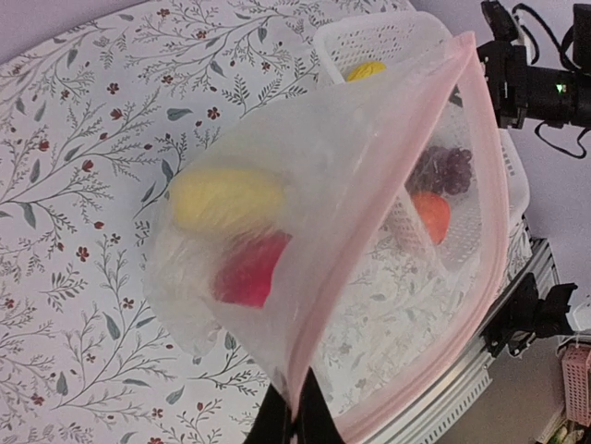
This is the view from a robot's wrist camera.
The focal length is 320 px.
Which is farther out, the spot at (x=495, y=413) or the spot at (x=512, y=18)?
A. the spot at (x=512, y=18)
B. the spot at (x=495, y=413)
B
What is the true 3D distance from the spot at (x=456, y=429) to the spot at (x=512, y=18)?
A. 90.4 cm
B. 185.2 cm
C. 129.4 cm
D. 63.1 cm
D
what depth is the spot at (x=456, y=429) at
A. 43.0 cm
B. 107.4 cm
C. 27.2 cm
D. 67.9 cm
A
